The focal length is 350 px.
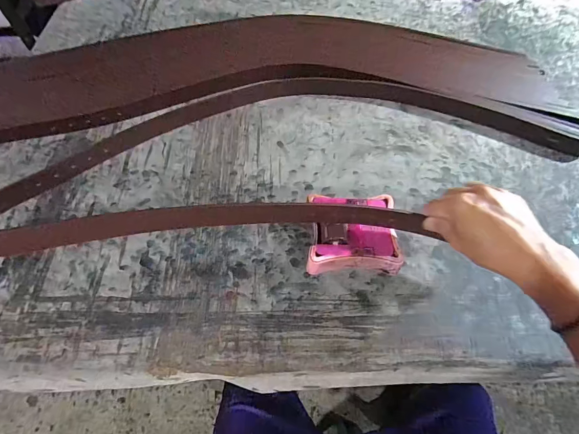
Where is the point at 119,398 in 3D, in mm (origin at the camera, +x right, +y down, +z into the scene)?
(-524, 559, 1072)

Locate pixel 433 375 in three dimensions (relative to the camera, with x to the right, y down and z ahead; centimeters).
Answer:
(16.6, 18.3, 40.2)

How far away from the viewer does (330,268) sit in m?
0.43

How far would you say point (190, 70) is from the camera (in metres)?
0.75

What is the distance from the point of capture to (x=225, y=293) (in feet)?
1.41

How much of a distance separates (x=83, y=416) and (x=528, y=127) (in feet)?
4.41

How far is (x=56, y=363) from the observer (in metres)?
0.38

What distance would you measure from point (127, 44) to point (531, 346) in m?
0.83

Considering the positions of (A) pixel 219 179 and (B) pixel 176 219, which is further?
(A) pixel 219 179

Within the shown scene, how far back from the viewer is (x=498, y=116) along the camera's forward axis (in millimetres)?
573

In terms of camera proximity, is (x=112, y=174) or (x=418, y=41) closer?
(x=112, y=174)

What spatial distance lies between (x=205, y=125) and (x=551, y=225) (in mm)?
552

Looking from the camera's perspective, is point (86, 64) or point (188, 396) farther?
point (188, 396)

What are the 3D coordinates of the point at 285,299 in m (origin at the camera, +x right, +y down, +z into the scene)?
(-0.005, 0.102, 0.429)

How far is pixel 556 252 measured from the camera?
0.31 m

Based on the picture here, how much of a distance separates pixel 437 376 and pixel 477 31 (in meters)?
0.69

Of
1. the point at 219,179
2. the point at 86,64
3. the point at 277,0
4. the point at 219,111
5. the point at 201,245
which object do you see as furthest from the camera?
the point at 277,0

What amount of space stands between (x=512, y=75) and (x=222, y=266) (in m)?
0.62

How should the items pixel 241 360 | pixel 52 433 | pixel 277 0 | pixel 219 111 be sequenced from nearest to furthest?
pixel 241 360 < pixel 219 111 < pixel 277 0 < pixel 52 433

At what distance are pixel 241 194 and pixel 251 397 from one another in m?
0.34

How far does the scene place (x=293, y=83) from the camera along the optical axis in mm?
623

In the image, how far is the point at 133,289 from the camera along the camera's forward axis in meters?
0.43

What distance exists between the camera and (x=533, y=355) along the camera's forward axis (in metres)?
0.40
